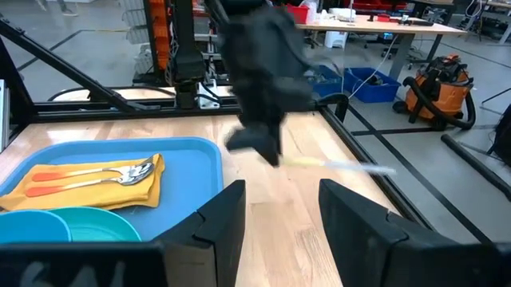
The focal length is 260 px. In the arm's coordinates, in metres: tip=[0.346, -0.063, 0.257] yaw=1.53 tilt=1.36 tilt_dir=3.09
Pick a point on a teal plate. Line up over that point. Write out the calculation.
Teal plate: pixel (97, 226)
Going straight down, the gripper lands: below the picture
Error right in the picture ~ -0.227 m
Error up in the picture ~ 0.158 m
Picture right, in the arm's axes = (cos(yaw), sin(yaw)) = (cos(1.53), sin(1.53)) = (0.041, 0.999)
Picture up, in the arm's axes = (-sin(yaw), cos(yaw)) = (-0.999, 0.041)
Move = error right * picture right + error up * picture up = -0.227 * (0.041, 0.999) + 0.158 * (-0.999, 0.041) = (-0.167, -0.220) m
Target = tip + move = (0.346, -0.063) + (-0.167, -0.220) = (0.179, -0.283) m
Distance to move = sqrt((-0.167)**2 + (-0.220)**2) = 0.276 m
Lined up already (within 0.02 m)? 0.276 >= 0.02, so no
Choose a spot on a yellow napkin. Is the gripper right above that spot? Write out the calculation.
Yellow napkin: pixel (108, 195)
Going straight down, the gripper lands: below the picture
Error right in the picture ~ -0.230 m
Error up in the picture ~ 0.206 m
Picture right, in the arm's axes = (cos(yaw), sin(yaw)) = (cos(1.53), sin(1.53)) = (0.041, 0.999)
Picture up, in the arm's axes = (-sin(yaw), cos(yaw)) = (-0.999, 0.041)
Move = error right * picture right + error up * picture up = -0.230 * (0.041, 0.999) + 0.206 * (-0.999, 0.041) = (-0.215, -0.221) m
Target = tip + move = (0.346, -0.063) + (-0.215, -0.221) = (0.131, -0.284) m
Distance to move = sqrt((-0.215)**2 + (-0.221)**2) = 0.308 m
Lined up (within 0.02 m)? 0.308 >= 0.02, so no
